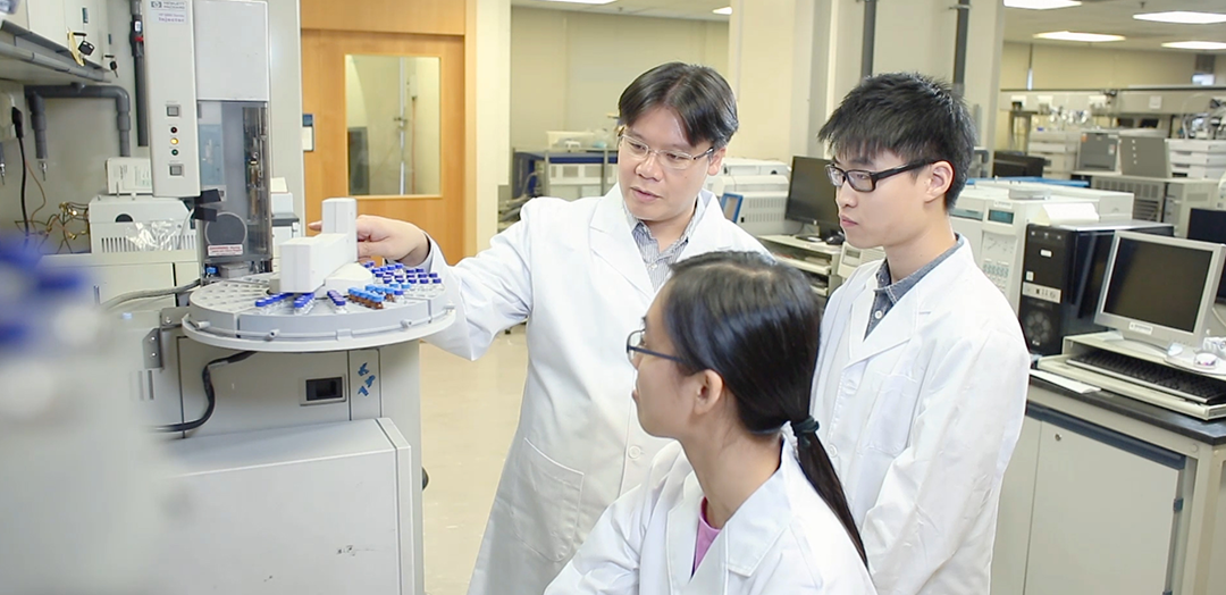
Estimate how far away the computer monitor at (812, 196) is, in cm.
427.3
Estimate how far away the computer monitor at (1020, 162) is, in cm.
568.0
